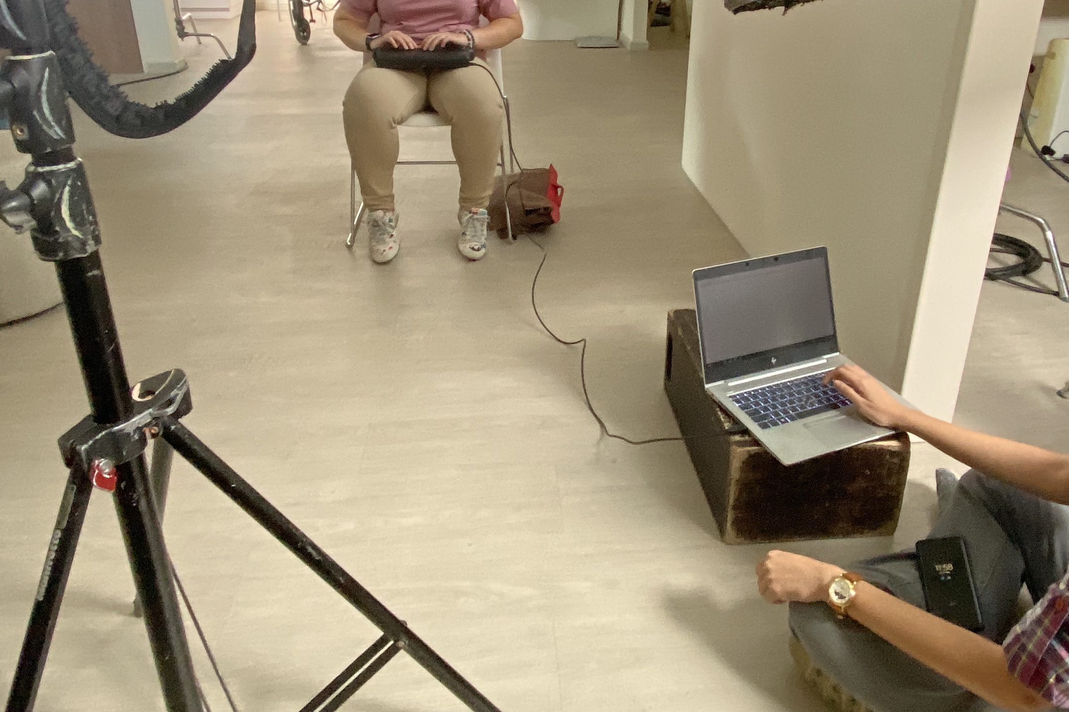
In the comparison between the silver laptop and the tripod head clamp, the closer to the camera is the tripod head clamp.
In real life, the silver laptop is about 12.6 inches long.
